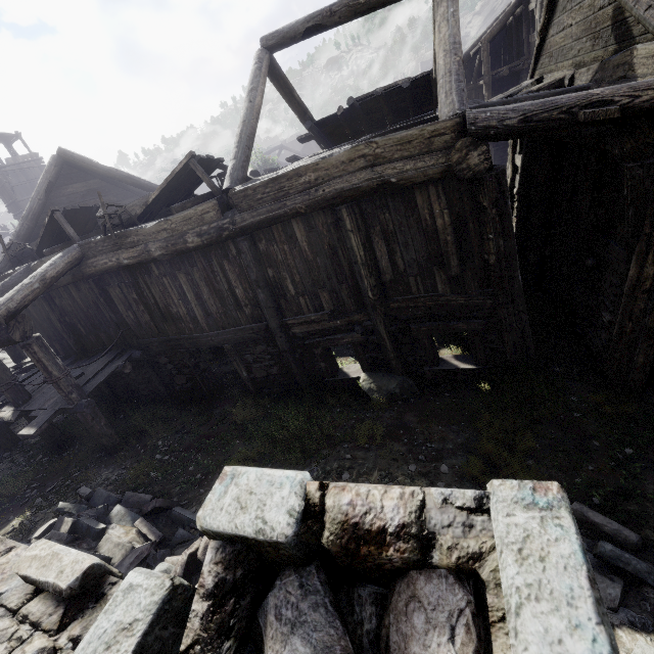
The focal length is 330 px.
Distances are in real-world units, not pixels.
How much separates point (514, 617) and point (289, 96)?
12.8 metres

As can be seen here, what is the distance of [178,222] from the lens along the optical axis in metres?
7.16

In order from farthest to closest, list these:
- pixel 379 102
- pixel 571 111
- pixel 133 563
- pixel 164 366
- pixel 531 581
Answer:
1. pixel 379 102
2. pixel 164 366
3. pixel 133 563
4. pixel 571 111
5. pixel 531 581

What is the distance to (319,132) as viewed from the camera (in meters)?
12.1

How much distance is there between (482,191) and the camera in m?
5.23

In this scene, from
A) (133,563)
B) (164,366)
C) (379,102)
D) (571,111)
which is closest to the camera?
(571,111)

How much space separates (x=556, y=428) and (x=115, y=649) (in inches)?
255

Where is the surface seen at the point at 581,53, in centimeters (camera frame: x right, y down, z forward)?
(551, -591, 707)

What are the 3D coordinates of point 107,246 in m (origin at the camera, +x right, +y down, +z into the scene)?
(-5.39, -1.97, 8.04)

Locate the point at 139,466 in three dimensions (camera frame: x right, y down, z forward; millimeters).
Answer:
(-4357, 3241, 7598)

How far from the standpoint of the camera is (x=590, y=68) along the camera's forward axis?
6.67 meters

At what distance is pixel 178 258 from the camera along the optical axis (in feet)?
25.3

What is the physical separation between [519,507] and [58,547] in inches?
132

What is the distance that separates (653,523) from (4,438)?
15.4 m

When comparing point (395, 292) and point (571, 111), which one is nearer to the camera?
point (571, 111)

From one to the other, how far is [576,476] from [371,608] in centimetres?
527

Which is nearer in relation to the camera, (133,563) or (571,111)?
(571,111)

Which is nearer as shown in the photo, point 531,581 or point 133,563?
point 531,581

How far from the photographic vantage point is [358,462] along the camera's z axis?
6.07m

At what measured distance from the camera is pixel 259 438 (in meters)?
7.05

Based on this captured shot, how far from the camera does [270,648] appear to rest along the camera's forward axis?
45.0 inches

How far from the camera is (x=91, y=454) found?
8898 mm

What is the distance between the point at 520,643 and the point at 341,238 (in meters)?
6.11
